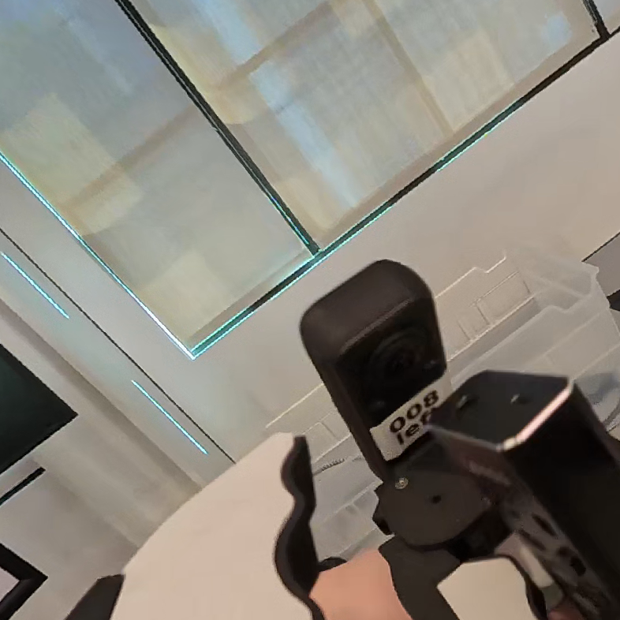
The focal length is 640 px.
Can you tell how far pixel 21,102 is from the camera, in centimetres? ~293.7 cm.
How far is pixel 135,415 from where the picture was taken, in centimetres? ~263.2 cm.
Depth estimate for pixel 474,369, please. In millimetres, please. ~370 mm.
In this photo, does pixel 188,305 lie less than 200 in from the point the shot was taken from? Yes.
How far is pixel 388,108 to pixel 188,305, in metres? ~1.177 m.
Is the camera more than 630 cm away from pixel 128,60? No.
